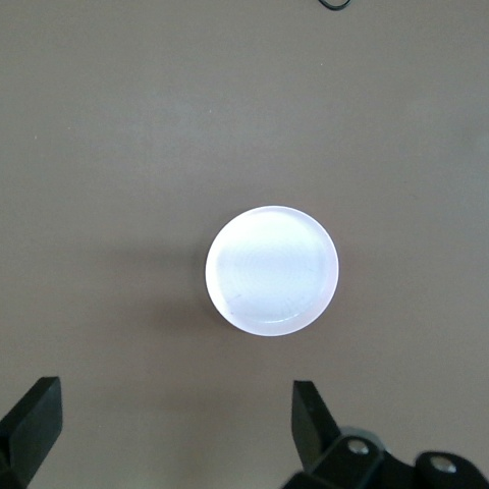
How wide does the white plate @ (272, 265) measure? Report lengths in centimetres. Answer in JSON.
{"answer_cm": 18.4}
